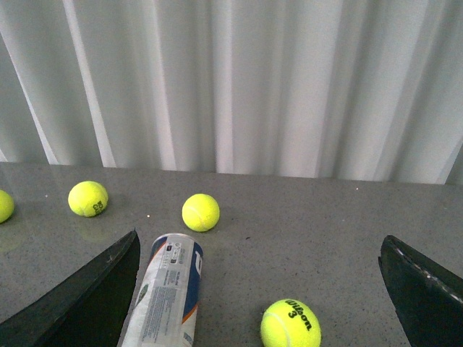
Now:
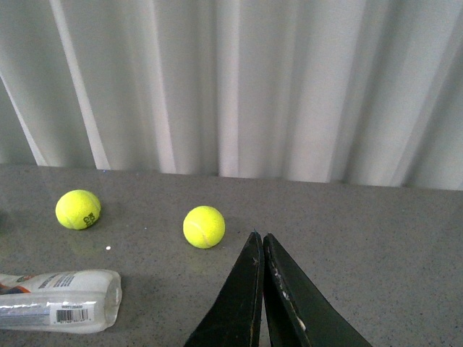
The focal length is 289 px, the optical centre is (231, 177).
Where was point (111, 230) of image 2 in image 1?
[117, 217]
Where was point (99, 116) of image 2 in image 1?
[107, 116]
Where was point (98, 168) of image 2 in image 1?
[104, 165]
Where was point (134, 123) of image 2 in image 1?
[139, 123]
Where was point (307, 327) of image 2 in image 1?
on the gripper
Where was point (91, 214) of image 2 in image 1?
[100, 202]
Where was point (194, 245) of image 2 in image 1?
[192, 228]
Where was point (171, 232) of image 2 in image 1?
[172, 219]
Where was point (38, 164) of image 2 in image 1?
[50, 162]
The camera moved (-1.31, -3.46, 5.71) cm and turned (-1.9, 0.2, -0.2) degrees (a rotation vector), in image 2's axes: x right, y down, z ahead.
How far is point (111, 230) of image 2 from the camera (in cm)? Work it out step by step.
In image 1: (117, 217)
Lens distortion: small
Without the rotation = (117, 217) rotated by (1.9, -0.2, 0.2) degrees = (116, 207)
Shift in y = 207 − 230 = -23 px
Pixels from centre = 207 − 177 = 30 px
Depth = (focal length × move down − pixels from centre × move ahead) ÷ shift = (289 × (-3.46) − 30 × 5.71) ÷ (-23) = (-999.94 − 171.3) ÷ (-23) = -1171.24 ÷ (-23) = 50.9 cm
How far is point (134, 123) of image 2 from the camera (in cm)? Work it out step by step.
In image 1: (139, 123)
Lens distortion: small
Without the rotation = (139, 123) rotated by (1.9, -0.2, 0.2) degrees = (137, 113)
Shift in y = 113 − 123 = -10 px
Pixels from centre = 113 − 177 = -64 px
Depth = (focal length × move down − pixels from centre × move ahead) ÷ shift = (289 × (-3.46) − (-64) × 5.71) ÷ (-10) = (-999.94 − (-365.44)) ÷ (-10) = -634.5 ÷ (-10) = 63.5 cm
